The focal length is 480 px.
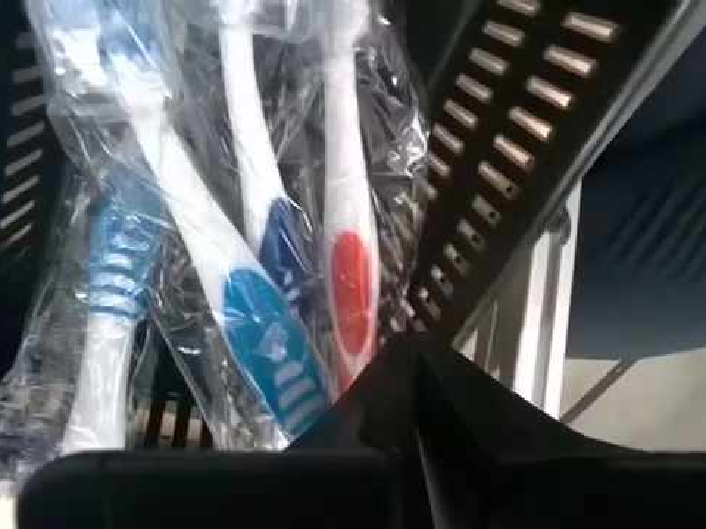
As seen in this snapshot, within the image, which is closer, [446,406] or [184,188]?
[446,406]

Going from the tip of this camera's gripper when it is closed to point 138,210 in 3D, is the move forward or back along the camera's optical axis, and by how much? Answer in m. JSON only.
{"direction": "forward", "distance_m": 0.020}

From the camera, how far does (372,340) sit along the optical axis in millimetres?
124

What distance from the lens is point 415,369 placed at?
0.085 meters

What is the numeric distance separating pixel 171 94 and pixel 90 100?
1.9 cm

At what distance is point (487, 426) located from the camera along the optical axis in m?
0.062

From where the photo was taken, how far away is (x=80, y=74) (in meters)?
0.116

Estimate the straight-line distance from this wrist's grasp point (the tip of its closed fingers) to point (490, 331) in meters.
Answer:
0.023

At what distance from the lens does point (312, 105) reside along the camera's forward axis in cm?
12.4

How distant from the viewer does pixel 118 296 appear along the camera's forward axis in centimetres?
13.0

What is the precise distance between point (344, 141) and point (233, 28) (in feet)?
0.126

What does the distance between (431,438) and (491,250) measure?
0.051 metres

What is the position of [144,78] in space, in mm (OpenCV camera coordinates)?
(-51, -46, 119)

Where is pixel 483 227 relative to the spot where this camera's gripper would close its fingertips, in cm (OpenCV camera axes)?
(1.7, -2.9, 0.8)

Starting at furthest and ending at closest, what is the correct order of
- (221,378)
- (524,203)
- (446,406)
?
(221,378), (524,203), (446,406)

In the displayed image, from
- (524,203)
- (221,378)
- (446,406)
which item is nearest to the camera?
(446,406)

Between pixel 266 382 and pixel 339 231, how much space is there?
43 mm

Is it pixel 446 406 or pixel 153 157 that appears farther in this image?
pixel 153 157

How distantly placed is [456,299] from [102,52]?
10.5 centimetres

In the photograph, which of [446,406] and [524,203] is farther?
[524,203]

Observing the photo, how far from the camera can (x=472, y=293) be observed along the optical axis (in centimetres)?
12.0

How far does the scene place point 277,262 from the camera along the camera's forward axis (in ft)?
0.405

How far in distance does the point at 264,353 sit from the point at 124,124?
2.67 inches

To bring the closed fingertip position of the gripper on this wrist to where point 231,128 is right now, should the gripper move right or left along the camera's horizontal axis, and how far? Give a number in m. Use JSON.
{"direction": "left", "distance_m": 0.046}

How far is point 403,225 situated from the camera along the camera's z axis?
0.126m

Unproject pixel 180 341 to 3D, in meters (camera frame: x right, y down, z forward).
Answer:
(-0.047, 0.021, 0.133)

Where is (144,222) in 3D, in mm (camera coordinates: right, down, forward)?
(-55, -11, 129)
